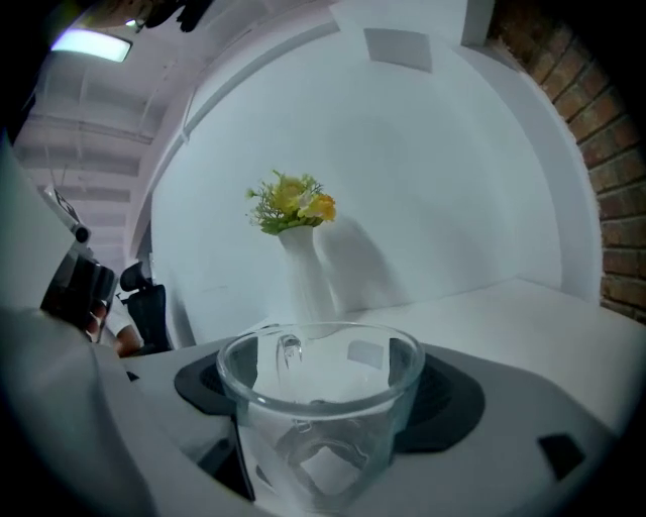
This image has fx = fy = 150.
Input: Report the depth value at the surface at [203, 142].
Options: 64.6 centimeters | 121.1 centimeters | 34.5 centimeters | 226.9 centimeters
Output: 64.6 centimeters
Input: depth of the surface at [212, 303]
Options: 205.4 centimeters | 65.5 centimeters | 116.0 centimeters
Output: 65.5 centimeters
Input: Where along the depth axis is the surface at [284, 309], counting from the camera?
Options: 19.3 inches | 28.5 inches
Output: 19.3 inches
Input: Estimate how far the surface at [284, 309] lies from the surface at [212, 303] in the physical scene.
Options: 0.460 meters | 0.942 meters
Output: 0.460 meters
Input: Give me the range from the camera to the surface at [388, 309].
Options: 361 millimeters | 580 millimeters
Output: 361 millimeters
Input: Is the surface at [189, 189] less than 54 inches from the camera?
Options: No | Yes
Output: Yes
